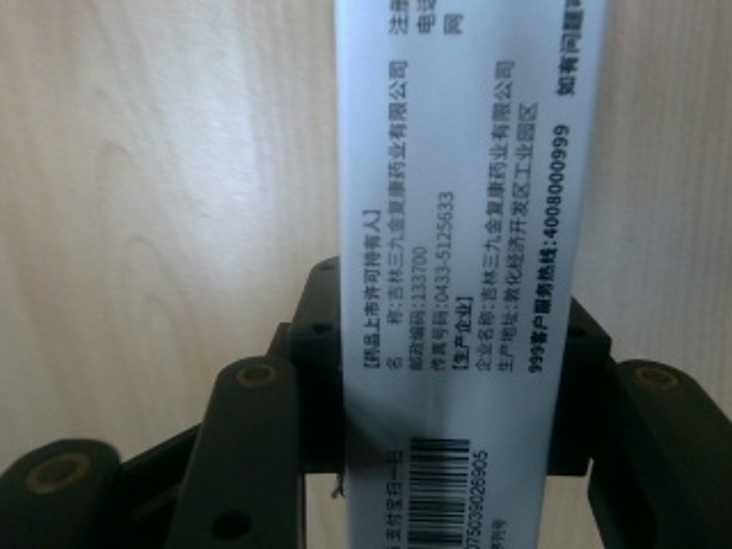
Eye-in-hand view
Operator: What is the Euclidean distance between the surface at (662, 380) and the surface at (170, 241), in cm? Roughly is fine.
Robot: 14
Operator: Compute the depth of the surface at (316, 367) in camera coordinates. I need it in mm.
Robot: 80
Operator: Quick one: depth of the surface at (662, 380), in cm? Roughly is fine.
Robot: 7
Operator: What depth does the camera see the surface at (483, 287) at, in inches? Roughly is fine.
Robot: 3
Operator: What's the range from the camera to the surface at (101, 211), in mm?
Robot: 161
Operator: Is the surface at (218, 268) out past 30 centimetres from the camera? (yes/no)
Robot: No.
